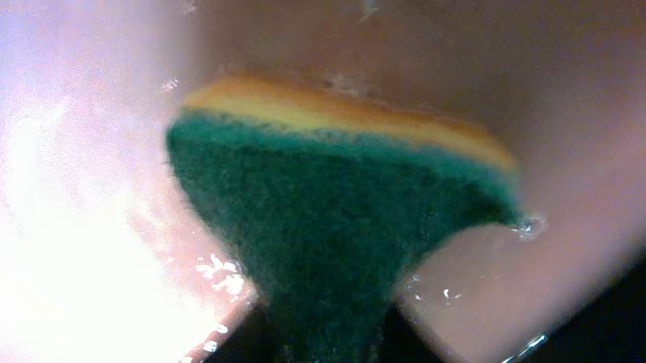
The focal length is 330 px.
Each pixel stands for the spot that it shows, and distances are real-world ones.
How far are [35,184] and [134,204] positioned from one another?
24mm

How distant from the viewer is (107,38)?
67mm

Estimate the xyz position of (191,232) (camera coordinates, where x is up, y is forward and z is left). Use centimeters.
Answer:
(-1.4, 9.1, 3.7)

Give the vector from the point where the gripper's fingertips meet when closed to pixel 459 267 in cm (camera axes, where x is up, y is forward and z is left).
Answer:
(0.9, -0.1, -4.0)

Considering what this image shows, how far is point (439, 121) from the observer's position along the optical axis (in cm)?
7.5

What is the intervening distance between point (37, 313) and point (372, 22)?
132mm

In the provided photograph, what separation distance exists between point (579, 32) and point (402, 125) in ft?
0.128

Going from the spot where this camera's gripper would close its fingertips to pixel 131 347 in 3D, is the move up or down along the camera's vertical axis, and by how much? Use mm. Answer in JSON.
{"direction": "down", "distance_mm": 24}

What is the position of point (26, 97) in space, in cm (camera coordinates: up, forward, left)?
(1.9, 7.3, 6.7)

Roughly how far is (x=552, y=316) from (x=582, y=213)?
0.114 feet

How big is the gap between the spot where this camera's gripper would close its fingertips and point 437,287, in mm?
35

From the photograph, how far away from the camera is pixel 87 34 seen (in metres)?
0.067

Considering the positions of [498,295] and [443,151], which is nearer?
[443,151]

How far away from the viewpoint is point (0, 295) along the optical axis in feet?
0.330

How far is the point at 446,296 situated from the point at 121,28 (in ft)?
0.354

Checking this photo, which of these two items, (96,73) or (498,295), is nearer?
(96,73)

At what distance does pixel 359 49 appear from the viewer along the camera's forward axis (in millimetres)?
69

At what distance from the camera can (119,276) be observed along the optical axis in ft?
0.321

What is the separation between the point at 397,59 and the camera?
0.229 ft

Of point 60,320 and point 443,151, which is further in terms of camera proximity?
point 60,320

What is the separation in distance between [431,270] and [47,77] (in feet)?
0.347

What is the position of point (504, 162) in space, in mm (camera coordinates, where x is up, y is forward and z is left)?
(5, 79, -43)

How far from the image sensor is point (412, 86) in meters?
0.072

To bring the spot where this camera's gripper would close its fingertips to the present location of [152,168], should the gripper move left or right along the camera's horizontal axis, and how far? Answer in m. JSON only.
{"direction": "left", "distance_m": 0.042}

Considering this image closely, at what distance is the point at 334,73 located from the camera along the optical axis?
0.072 metres
